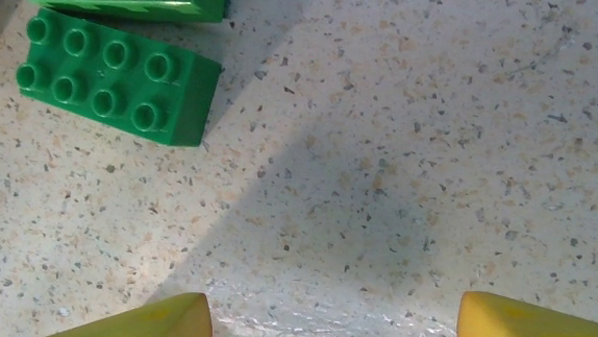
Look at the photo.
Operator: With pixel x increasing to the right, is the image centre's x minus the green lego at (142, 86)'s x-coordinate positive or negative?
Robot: positive
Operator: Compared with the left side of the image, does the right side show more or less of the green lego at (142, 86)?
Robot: less
